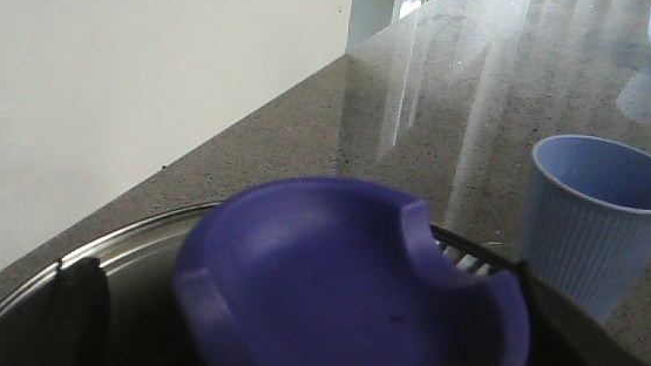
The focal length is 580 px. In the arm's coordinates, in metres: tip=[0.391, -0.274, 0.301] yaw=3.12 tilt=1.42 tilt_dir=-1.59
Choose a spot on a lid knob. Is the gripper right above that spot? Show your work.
Lid knob: pixel (351, 311)
Going straight down, the gripper lands at: (296, 305)
Gap right in the picture ≈ 0.011 m
Gap up in the picture ≈ -0.003 m
Picture right, in the arm's axes = (cos(yaw), sin(yaw)) = (cos(3.12), sin(3.12)) = (-1.000, 0.022)
Picture up, in the arm's axes = (-sin(yaw), cos(yaw)) = (-0.022, -1.000)
Move = gap right × picture right + gap up × picture up = 0.011 × (-1.000, 0.022) + (-0.003) × (-0.022, -1.000) = (-0.011, 0.003) m
New position = tip + move = (0.391, -0.274) + (-0.011, 0.003) = (0.380, -0.271) m
Length of the move = √((-0.011)² + 0.003²) = 0.011 m
Lined up (within 0.02 m)? 0.011 < 0.02, so yes
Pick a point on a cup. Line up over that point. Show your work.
Cup: pixel (596, 216)
Going straight down, the gripper lands at: (296, 305)
Gap right in the picture ≈ 0.167 m
Gap up in the picture ≈ 0.170 m
Picture right, in the arm's axes = (cos(yaw), sin(yaw)) = (cos(3.12), sin(3.12)) = (-1.000, 0.022)
Picture up, in the arm's axes = (-sin(yaw), cos(yaw)) = (-0.022, -1.000)
Move = gap right × picture right + gap up × picture up = 0.167 × (-1.000, 0.022) + 0.170 × (-0.022, -1.000) = (-0.171, -0.166) m
New position = tip + move = (0.391, -0.274) + (-0.171, -0.166) = (0.220, -0.440) m
Length of the move = √((-0.171)² + (-0.166)²) = 0.238 m
Lined up before the move (within 0.02 m)? 0.238 ≥ 0.02, so no
